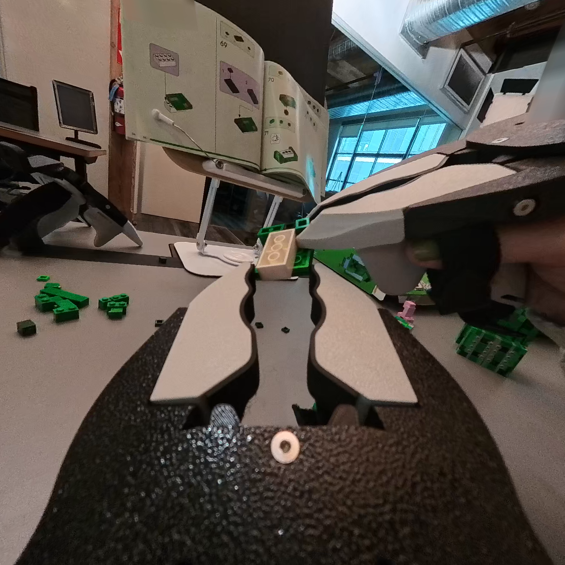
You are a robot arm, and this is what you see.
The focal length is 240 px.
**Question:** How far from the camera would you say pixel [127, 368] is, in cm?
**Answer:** 7

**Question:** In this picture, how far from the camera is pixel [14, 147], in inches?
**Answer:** 10

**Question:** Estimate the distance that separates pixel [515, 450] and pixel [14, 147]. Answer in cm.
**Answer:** 60

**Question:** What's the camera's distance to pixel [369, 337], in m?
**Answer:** 0.08

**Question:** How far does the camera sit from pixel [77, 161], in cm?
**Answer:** 143

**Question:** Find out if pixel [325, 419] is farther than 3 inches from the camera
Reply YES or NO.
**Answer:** YES

